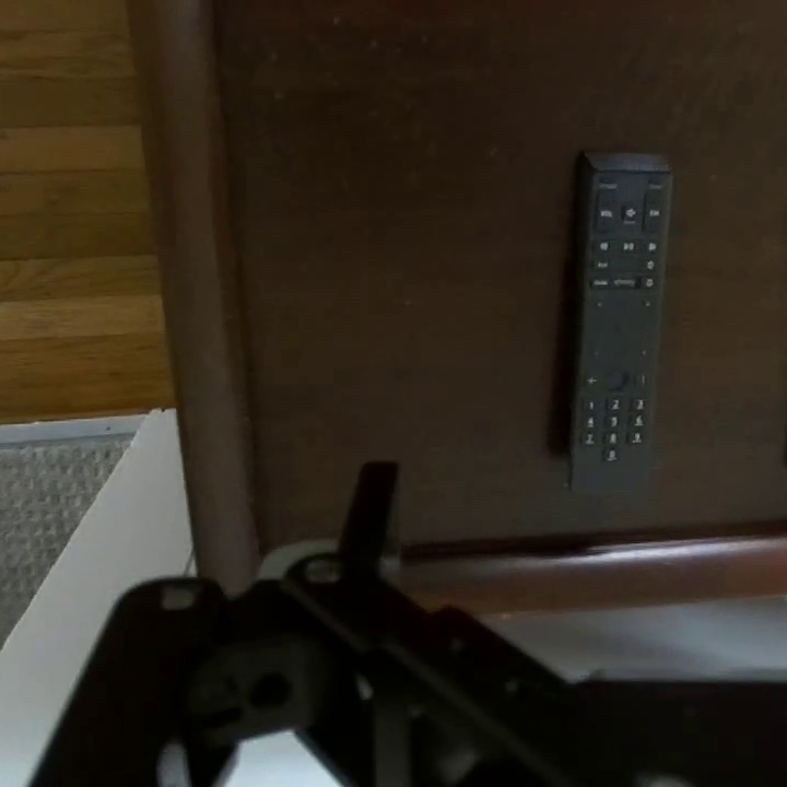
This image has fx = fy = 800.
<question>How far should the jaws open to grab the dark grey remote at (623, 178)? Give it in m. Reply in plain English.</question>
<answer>The span of the dark grey remote at (623, 178) from edge to edge is 0.042 m.</answer>
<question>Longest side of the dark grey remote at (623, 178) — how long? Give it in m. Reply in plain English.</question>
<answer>The longest side of the dark grey remote at (623, 178) is approximately 0.183 m.</answer>
